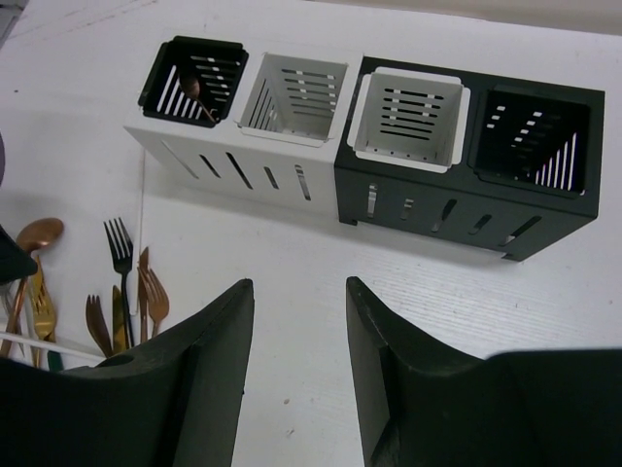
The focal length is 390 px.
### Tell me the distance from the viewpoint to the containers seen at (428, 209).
31.8 centimeters

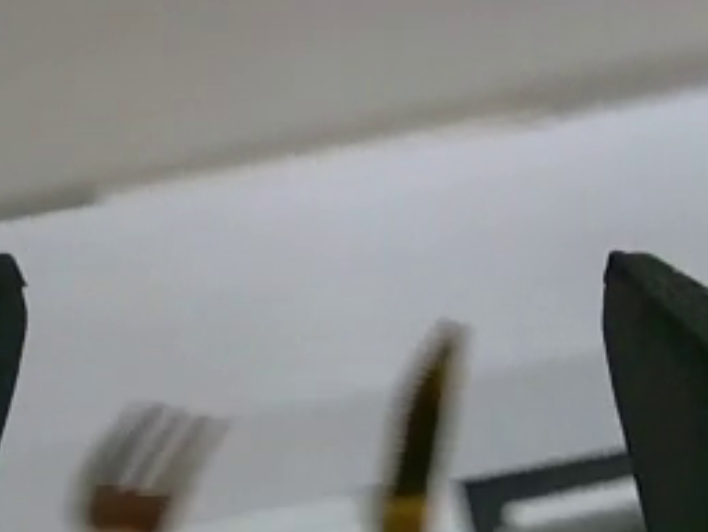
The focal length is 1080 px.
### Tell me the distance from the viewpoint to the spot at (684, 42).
52.7 centimeters

